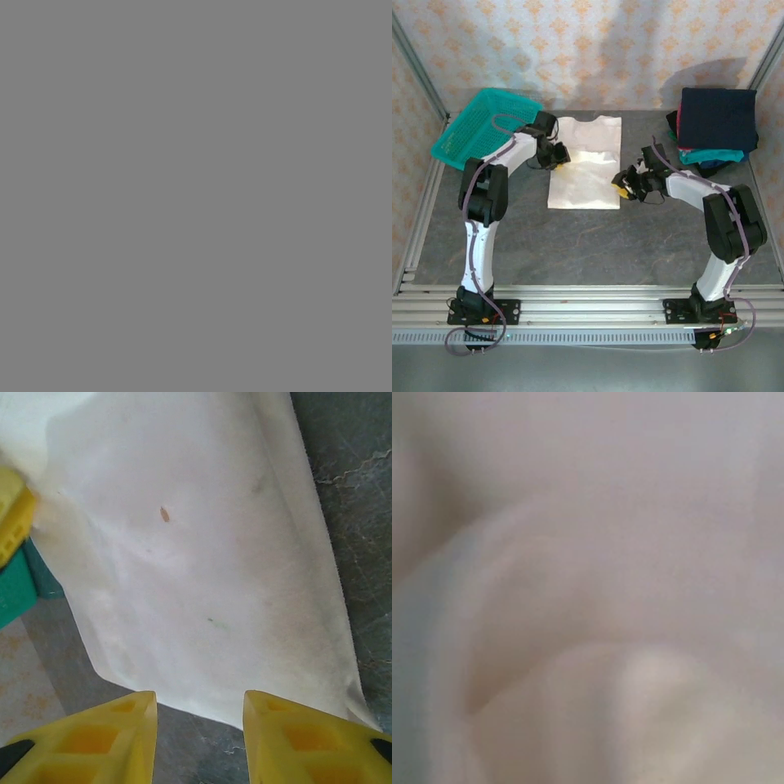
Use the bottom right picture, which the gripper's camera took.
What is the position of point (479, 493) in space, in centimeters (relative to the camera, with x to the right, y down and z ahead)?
(-1.7, -1.4, 12.1)

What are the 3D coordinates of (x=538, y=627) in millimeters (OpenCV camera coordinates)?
(-8, 6, 131)

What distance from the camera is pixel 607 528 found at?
13.9 cm

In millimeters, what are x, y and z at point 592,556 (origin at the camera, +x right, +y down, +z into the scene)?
(0, -5, 138)

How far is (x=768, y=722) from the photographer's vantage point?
6.43 inches

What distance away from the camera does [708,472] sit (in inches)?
5.88

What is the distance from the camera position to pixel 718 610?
6.17 inches

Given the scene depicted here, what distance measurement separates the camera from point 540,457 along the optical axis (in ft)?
0.42

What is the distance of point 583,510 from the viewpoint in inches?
5.32

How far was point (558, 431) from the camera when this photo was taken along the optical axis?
0.424ft

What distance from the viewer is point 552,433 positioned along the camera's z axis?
0.13 m

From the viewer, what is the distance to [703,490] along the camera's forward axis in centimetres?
15.0
